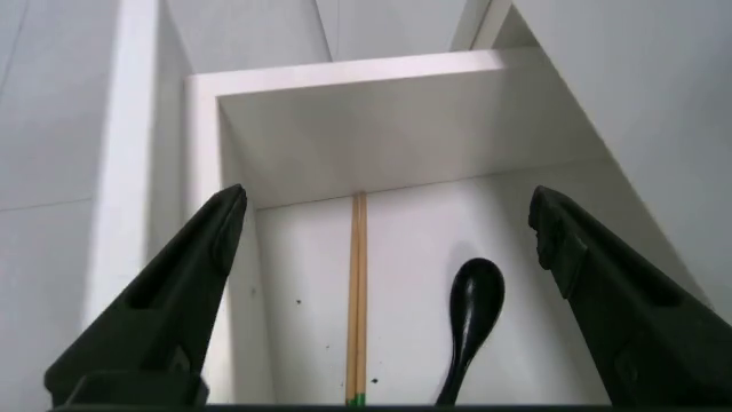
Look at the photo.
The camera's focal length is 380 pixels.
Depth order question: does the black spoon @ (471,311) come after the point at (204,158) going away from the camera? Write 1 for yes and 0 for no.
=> 1
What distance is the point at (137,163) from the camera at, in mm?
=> Roughly 137 mm.
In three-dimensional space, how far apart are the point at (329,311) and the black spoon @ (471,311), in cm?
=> About 10.6 cm.
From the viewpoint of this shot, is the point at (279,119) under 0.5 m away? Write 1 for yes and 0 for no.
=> 1
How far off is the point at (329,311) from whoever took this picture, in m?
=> About 0.284 m.
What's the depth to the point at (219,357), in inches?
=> Looks like 5.8 in.
